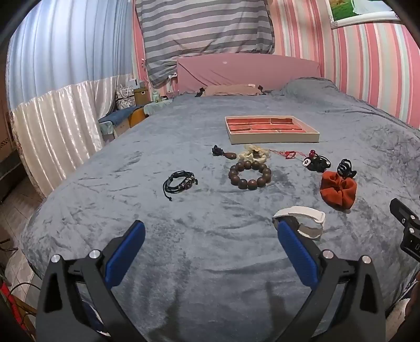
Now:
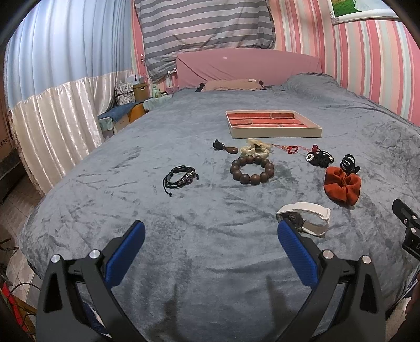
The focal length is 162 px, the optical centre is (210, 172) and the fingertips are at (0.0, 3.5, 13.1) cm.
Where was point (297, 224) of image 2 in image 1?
[293, 227]
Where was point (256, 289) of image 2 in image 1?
[252, 289]
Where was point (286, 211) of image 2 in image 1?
[282, 215]
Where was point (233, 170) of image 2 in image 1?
[231, 175]
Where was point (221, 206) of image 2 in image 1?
[219, 210]
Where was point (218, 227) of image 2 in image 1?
[216, 230]
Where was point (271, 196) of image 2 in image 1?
[268, 201]
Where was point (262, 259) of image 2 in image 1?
[258, 261]
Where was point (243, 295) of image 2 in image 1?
[240, 295]
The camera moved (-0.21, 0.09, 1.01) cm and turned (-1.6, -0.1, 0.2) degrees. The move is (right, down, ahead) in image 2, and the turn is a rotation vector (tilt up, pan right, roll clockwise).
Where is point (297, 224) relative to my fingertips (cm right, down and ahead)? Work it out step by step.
In image 1: (293, 227)
Lens distortion: too large to triangulate
Depth by eye ≈ 20.5 cm
Right of the camera ≈ 12.8 cm
Down from the camera ≈ 7.6 cm
From the fingertips = (right, down, depth) - fingertips = (12.8, 7.6, 20.5) - (0.0, 3.5, 13.1) = (12.8, 4.1, 7.4) cm
Is that point where the fingertips would close? no
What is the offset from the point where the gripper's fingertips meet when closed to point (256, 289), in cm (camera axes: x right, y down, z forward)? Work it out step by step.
In image 1: (252, 289)
Lens distortion: too large to triangulate
Depth by eye ≈ 14.4 cm
Right of the camera ≈ 5.2 cm
Down from the camera ≈ 13.3 cm
From the fingertips = (right, down, depth) - fingertips = (5.2, 13.3, 14.4) - (0.0, 3.5, 13.1) = (5.2, 9.8, 1.3) cm
Is that point where the fingertips would close? no
